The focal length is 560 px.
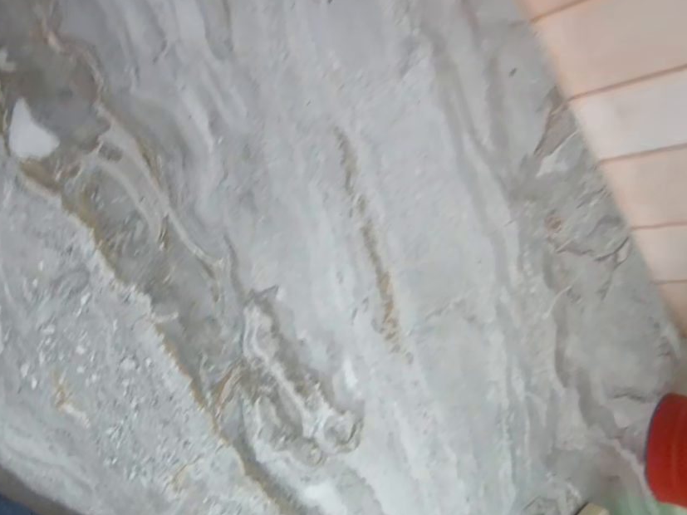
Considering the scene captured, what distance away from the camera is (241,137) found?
0.268 meters

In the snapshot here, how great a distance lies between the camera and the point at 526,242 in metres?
0.439

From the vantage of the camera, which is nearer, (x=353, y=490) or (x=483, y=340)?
(x=353, y=490)

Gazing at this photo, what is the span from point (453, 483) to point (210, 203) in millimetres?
236

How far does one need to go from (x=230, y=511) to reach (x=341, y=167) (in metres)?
0.175

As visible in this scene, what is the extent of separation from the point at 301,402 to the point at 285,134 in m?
0.128

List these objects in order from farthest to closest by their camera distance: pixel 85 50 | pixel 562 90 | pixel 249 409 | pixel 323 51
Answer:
pixel 562 90
pixel 323 51
pixel 249 409
pixel 85 50

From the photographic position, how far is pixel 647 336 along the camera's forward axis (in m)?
0.566

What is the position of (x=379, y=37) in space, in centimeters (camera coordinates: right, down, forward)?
(1.5, -11.4, 33.7)

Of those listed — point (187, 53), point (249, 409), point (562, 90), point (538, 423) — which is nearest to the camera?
point (187, 53)

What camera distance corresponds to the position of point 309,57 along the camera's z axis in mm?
299

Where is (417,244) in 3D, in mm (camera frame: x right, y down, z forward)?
(38, -6, 358)

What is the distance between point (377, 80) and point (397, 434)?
189 millimetres

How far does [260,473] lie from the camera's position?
272 millimetres

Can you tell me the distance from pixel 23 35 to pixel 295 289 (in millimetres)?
166

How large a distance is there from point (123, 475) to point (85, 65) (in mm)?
162

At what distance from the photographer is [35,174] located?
19.6 cm

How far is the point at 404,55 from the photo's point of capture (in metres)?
0.351

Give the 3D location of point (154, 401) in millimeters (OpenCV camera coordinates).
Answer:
(-82, 59, 231)

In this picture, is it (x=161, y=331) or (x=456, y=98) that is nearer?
(x=161, y=331)

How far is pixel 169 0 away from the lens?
0.242 meters

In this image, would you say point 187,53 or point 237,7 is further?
point 237,7

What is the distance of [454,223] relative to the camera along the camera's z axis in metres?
0.382
